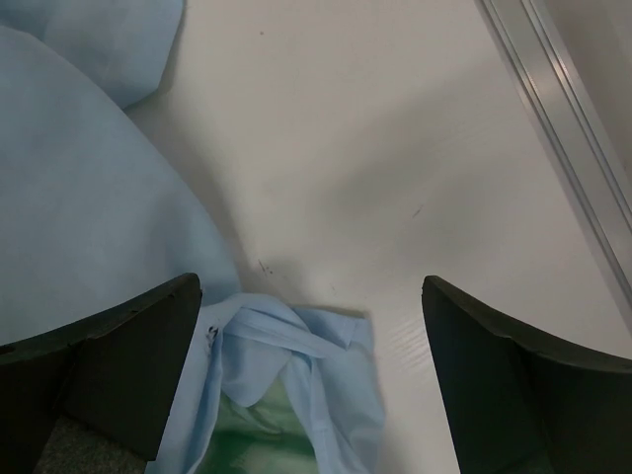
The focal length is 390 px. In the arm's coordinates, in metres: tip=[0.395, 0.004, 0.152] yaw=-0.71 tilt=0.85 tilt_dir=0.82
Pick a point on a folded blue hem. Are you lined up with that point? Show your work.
Folded blue hem: pixel (296, 337)
Spot straight below the gripper: (308, 255)
Error right in the image ~ -0.008 m
Error up in the image ~ -0.052 m
Image right, in the arm's axes = (cos(yaw), sin(yaw)) = (cos(-0.71), sin(-0.71)) = (0.758, -0.652)
Image up, in the arm's axes = (-sin(yaw), cos(yaw)) = (0.652, 0.758)
Move = error right * image right + error up * image up = -0.008 * (0.758, -0.652) + (-0.052) * (0.652, 0.758) = (-0.040, -0.034) m
New position = tip + move = (0.395, 0.004) + (-0.040, -0.034) = (0.355, -0.030) m
Distance to move = sqrt((-0.040)**2 + (-0.034)**2) = 0.052 m
Lined up (within 0.02 m)? 0.052 >= 0.02, so no
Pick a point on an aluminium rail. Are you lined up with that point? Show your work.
Aluminium rail: pixel (553, 88)
Spot straight below the gripper: (308, 255)
Error right in the image ~ 0.191 m
Error up in the image ~ 0.132 m
Image right, in the arm's axes = (cos(yaw), sin(yaw)) = (cos(-0.71), sin(-0.71)) = (0.758, -0.652)
Image up, in the arm's axes = (-sin(yaw), cos(yaw)) = (0.652, 0.758)
Move = error right * image right + error up * image up = 0.191 * (0.758, -0.652) + 0.132 * (0.652, 0.758) = (0.231, -0.024) m
New position = tip + move = (0.395, 0.004) + (0.231, -0.024) = (0.626, -0.020) m
Distance to move = sqrt(0.231**2 + (-0.024)**2) = 0.232 m
Lined up (within 0.02 m)? 0.232 >= 0.02, so no
